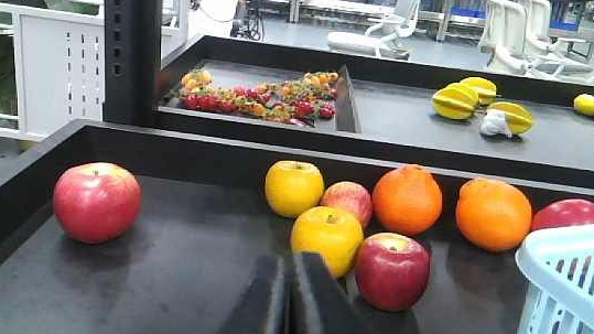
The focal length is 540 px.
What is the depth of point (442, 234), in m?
0.78
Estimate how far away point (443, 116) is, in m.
1.31
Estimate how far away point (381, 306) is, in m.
0.59
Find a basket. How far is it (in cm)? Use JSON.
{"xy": [586, 271], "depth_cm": 50.0}
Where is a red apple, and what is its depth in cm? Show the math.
Pixel: (391, 260)
Edge pixels: (392, 233), (392, 310)
Apparent size = 310 − 233 = 77 px
Actual size ≈ 8.5 cm
Depth = focal length × actual size ÷ apparent size = 540 × 8.5 ÷ 77 = 59.6 cm
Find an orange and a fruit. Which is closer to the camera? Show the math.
Orange: at (408, 193), depth ≈ 72.4 cm
Fruit: at (330, 232), depth ≈ 61.5 cm
Compare the depths: 61.5 < 72.4
Closer: fruit
